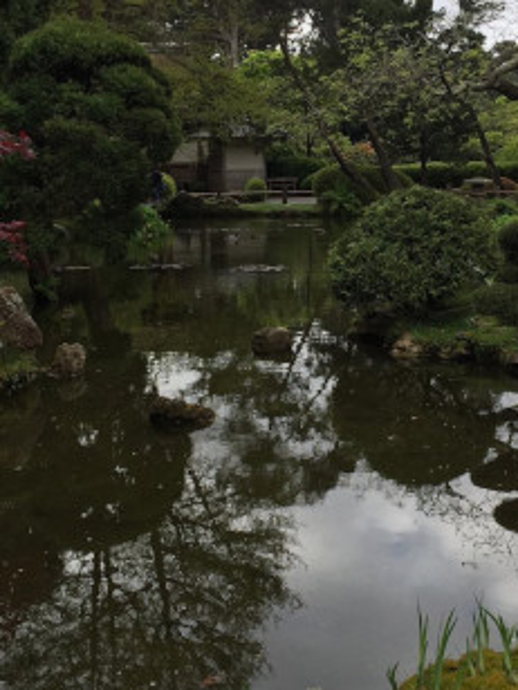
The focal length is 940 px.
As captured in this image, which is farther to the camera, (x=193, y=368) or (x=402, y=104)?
(x=402, y=104)

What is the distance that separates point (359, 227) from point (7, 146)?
5.00 meters

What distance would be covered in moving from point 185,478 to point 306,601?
99.4 inches

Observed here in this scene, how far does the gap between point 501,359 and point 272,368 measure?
305cm

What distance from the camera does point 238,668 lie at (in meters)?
5.44

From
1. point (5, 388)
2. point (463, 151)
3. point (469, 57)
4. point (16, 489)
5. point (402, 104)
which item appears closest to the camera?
point (16, 489)

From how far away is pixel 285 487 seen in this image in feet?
27.5

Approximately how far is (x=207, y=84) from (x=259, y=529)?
1928 cm

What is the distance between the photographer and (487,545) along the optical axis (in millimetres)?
7112

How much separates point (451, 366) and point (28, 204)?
6893 mm

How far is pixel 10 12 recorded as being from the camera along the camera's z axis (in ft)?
27.4

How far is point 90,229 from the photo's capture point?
15.7 meters

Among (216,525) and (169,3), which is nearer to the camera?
(216,525)

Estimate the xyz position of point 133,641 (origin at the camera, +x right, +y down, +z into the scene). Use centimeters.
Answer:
(-76, 180, 578)

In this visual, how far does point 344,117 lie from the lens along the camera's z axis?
20.7 m

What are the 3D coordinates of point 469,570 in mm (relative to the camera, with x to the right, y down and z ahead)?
(1519, 1623, 6675)

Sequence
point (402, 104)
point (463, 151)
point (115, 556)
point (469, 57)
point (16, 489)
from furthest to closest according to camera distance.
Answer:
1. point (463, 151)
2. point (402, 104)
3. point (469, 57)
4. point (16, 489)
5. point (115, 556)

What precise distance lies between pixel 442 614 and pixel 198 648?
158 cm

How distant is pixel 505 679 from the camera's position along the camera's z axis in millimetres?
4958

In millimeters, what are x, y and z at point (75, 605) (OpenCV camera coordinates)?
(-1194, 1708, 6241)

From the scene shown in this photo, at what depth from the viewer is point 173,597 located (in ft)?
20.8

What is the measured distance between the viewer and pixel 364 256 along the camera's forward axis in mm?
13325

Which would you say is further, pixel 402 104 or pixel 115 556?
pixel 402 104
